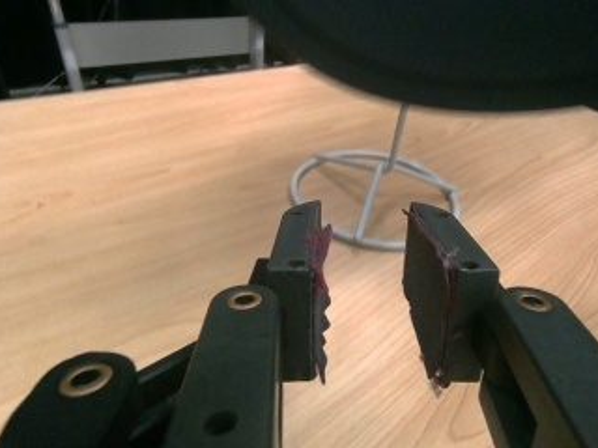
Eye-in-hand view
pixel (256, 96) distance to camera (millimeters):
483
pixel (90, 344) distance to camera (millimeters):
207
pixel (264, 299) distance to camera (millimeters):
73
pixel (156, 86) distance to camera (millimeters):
483
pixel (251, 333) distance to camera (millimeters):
64
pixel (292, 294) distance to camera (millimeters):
77
